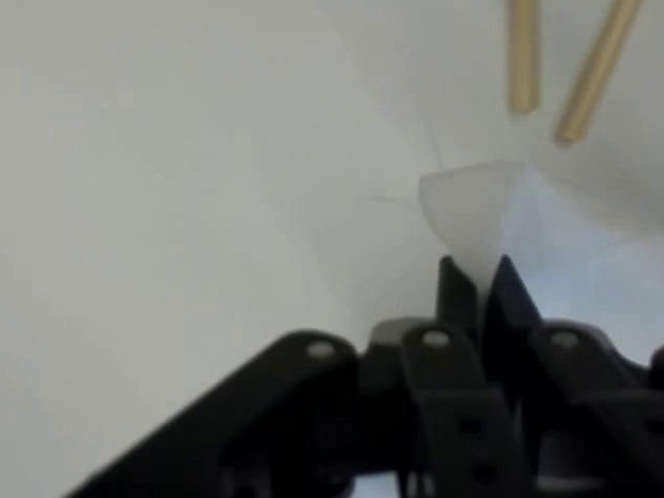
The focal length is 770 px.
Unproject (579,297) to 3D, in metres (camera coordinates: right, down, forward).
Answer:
(0.066, 0.013, 0.208)

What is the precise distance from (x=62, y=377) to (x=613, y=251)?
6.66 inches

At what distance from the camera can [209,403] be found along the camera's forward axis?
110mm

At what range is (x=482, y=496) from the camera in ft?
0.281

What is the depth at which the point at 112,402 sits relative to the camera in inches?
9.59

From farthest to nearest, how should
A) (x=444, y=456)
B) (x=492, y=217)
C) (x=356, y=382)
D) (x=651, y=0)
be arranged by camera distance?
(x=651, y=0) → (x=492, y=217) → (x=356, y=382) → (x=444, y=456)

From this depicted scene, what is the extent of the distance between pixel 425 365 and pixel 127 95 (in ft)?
0.476

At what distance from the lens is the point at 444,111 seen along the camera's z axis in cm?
21.2

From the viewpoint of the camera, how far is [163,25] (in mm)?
223

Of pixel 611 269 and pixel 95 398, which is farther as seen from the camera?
pixel 95 398

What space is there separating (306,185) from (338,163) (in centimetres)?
1.1

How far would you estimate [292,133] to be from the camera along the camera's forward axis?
0.221 meters

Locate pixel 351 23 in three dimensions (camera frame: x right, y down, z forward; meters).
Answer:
(0.005, -0.063, 0.213)

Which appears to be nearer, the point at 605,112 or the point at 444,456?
the point at 444,456

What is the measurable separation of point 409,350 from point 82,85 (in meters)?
0.150

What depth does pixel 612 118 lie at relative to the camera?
20.5 cm

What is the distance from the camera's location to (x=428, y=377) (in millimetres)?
117
